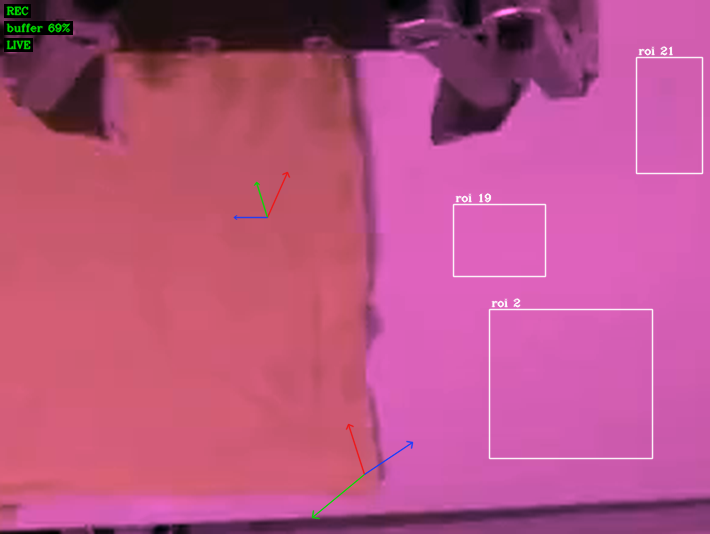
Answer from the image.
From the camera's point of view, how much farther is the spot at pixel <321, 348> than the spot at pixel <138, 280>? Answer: 6.0 cm
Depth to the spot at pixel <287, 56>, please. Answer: 24.2 cm
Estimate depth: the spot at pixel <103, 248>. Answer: 31.5 cm
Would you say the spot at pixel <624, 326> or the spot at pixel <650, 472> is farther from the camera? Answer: the spot at pixel <650, 472>
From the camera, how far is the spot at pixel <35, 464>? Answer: 51.8 cm
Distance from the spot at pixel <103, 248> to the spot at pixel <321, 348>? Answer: 12.5 cm
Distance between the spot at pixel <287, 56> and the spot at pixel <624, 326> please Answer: 23.4 cm
